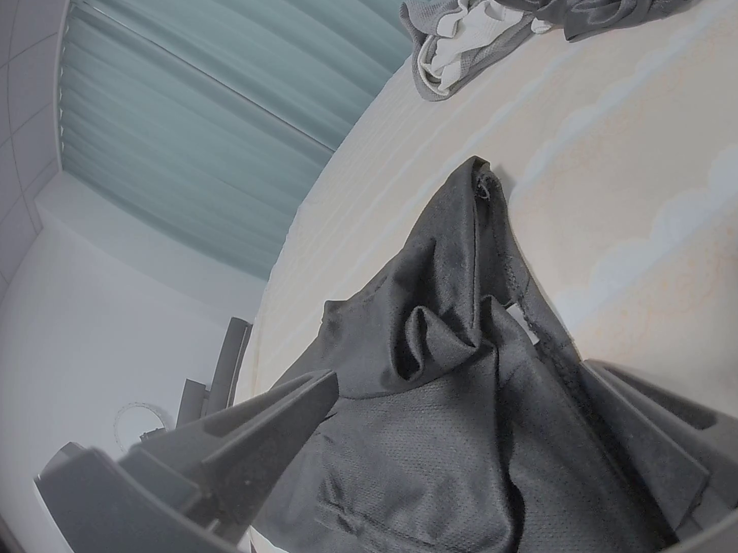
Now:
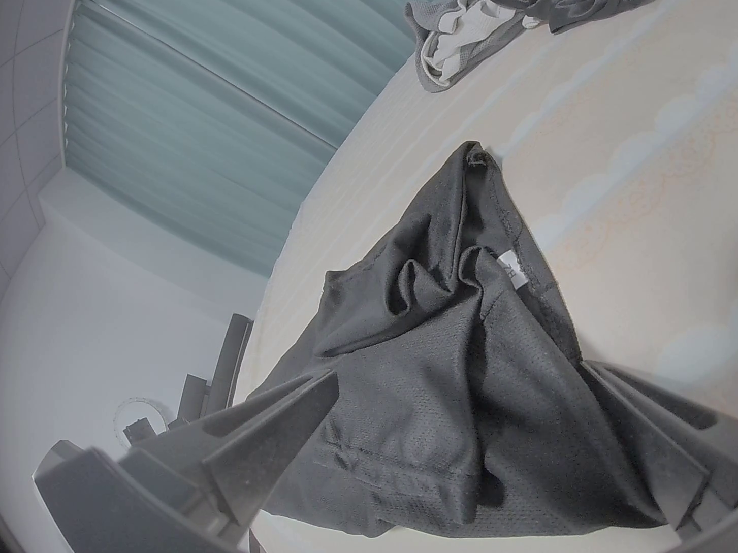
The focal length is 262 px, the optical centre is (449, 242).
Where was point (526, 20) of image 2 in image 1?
[535, 23]
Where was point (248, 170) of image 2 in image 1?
[245, 173]
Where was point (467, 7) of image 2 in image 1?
[468, 9]
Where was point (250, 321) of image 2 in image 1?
[249, 325]
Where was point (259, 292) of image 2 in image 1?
[257, 297]
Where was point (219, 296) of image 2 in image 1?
[217, 300]
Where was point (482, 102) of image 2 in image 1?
[488, 119]
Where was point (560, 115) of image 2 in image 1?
[586, 149]
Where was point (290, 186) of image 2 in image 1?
[288, 189]
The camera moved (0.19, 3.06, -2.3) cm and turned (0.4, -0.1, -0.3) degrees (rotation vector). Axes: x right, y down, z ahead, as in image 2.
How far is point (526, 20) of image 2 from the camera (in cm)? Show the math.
In image 1: (535, 23)
Lens distortion: too large to triangulate
Depth ≈ 21.8 cm
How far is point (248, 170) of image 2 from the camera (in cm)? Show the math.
In image 1: (245, 173)
Lens distortion: too large to triangulate
Depth ≈ 144.3 cm
